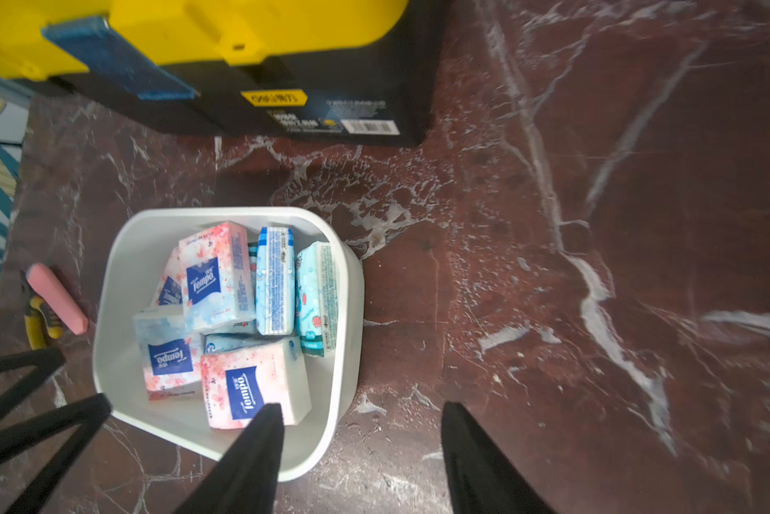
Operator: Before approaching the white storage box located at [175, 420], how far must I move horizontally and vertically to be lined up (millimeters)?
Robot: 148 mm left / 125 mm down
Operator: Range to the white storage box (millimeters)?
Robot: Roughly 228 mm
